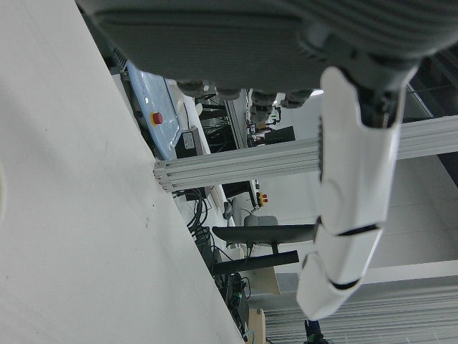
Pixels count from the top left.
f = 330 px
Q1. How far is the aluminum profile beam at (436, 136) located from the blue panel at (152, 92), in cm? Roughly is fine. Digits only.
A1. 64

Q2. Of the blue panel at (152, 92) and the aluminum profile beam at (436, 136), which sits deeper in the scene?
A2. blue panel

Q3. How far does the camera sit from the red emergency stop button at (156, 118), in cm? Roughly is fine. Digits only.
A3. 82

